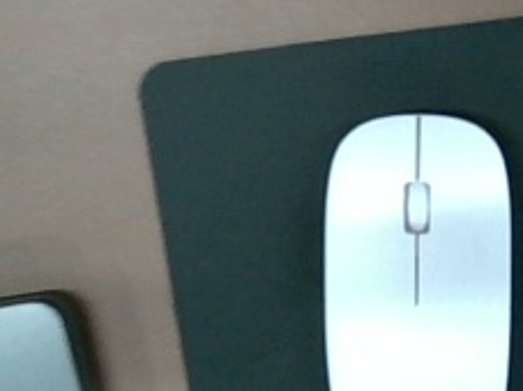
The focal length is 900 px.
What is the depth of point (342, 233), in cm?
28.8
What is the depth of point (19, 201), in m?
0.314
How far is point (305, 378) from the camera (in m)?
0.312
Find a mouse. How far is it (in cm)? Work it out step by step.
Pixel: (418, 226)
Edges: (326, 281), (510, 281)
Apparent span = 510 - 326 = 184 px
Real span: about 5.9 cm
Distance from the camera = focal length * real span / apparent span = 900 * 5.9 / 184 = 28.9 cm
